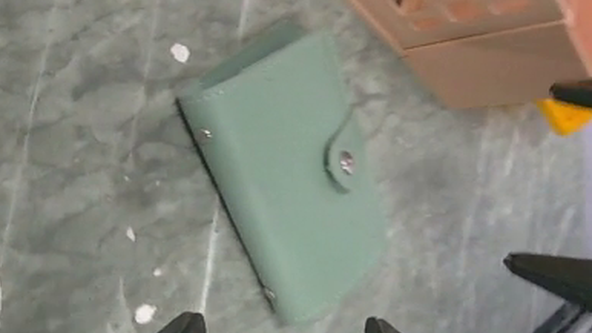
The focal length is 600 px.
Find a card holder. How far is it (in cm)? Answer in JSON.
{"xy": [276, 131], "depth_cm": 22.9}
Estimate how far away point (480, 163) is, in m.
0.41
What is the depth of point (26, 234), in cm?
18.0
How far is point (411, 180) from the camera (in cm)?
34.2
